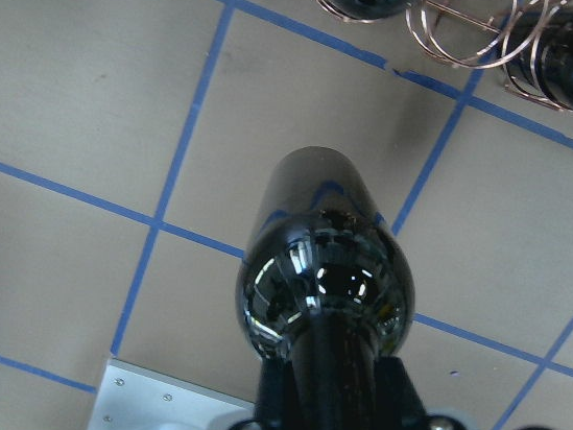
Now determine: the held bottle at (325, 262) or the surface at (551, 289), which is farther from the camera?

surface at (551, 289)

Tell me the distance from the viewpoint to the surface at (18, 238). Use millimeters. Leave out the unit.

538

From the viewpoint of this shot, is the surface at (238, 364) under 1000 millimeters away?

yes

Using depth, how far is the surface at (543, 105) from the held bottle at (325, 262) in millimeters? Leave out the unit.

384

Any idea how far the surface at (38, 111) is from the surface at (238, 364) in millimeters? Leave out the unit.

355

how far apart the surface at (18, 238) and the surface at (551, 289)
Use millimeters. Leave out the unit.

590

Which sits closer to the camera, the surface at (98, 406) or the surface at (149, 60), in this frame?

surface at (149, 60)

